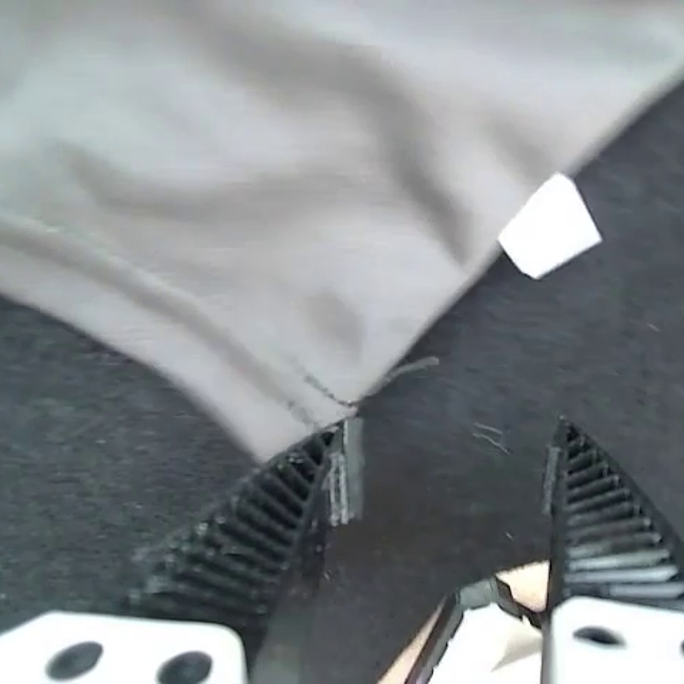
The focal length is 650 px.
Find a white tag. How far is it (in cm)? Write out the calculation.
Location: (552, 230)
Edge pixels: (504, 252), (585, 204)
Size in pixels = √((585 - 504)² + (252 - 204)²) = 94 px
Real size ≈ 2.5 cm
Depth = focal length · real size / size in pixels = 650 · 2.5 / 94 = 17.3 cm
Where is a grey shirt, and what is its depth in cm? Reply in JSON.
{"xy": [258, 171], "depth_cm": 15.3}
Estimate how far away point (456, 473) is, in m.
0.213
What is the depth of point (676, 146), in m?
0.170
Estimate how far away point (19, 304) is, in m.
0.158
